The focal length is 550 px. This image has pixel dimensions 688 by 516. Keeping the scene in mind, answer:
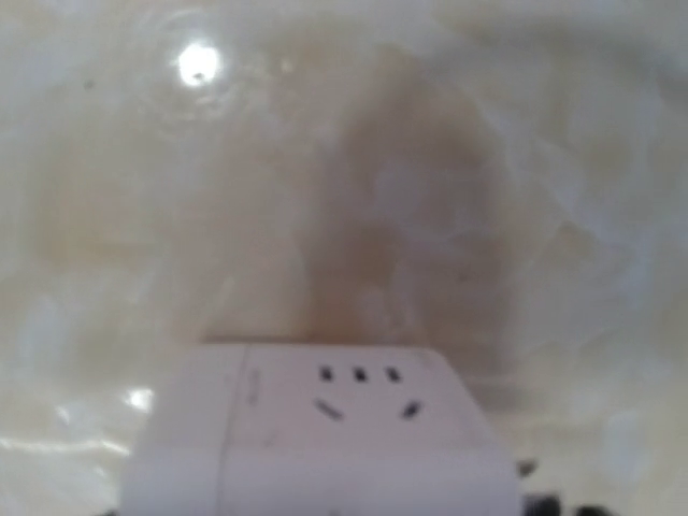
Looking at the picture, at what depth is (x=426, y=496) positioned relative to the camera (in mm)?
72

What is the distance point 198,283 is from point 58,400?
47 millimetres

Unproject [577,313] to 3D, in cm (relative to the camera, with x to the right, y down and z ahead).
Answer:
(5.9, 1.4, 12.8)

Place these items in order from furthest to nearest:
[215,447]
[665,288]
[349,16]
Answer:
1. [665,288]
2. [349,16]
3. [215,447]

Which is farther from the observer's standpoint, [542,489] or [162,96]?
[542,489]

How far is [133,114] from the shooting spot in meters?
0.110

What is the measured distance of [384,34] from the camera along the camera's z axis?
110 millimetres

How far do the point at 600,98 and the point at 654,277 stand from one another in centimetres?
4.8

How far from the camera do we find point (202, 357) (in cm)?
11.0

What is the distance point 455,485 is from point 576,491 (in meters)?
0.090

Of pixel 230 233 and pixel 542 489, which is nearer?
pixel 230 233

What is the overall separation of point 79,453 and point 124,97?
86 mm

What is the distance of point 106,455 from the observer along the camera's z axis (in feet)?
0.412

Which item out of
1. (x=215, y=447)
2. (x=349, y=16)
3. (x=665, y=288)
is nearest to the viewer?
(x=215, y=447)

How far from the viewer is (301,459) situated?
0.239 ft

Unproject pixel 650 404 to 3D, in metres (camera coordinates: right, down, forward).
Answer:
(0.086, 0.040, 0.136)

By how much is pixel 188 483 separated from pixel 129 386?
5.9 cm

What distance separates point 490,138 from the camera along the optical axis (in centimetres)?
11.7

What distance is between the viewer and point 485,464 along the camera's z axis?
0.076 metres

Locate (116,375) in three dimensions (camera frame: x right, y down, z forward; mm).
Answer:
(-52, 27, 121)

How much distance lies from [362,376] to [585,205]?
6.7 cm

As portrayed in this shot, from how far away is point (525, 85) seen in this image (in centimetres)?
11.5

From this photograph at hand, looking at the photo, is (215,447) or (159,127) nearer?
(215,447)
